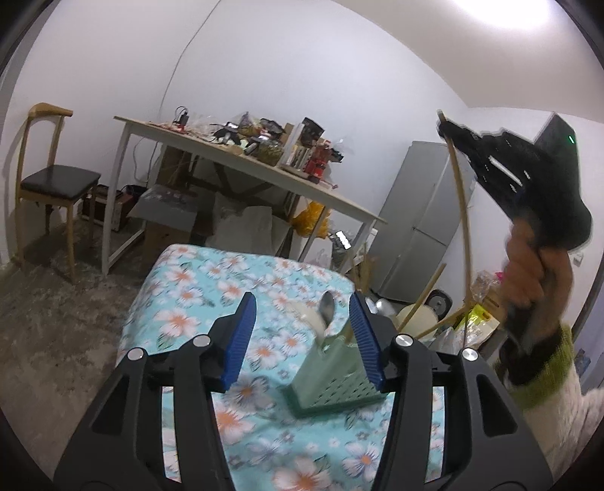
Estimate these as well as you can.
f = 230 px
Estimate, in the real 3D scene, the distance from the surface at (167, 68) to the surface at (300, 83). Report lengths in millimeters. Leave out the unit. 1258
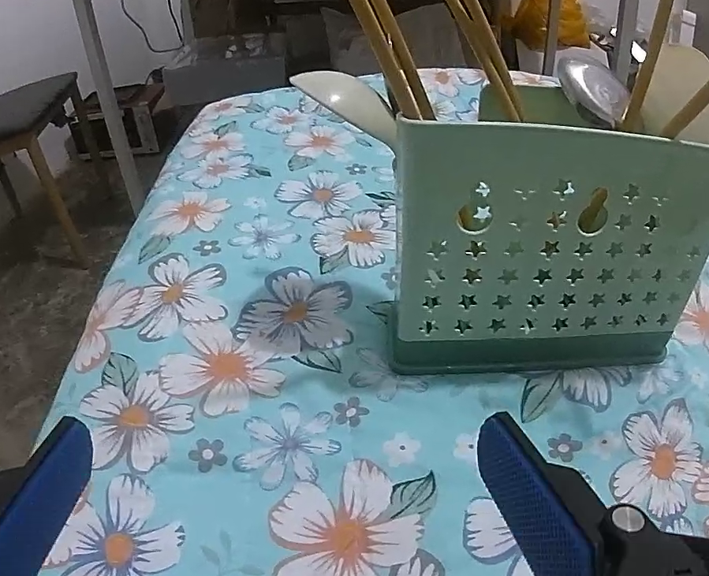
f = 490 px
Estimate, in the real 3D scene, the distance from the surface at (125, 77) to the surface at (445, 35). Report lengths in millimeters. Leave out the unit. 1349
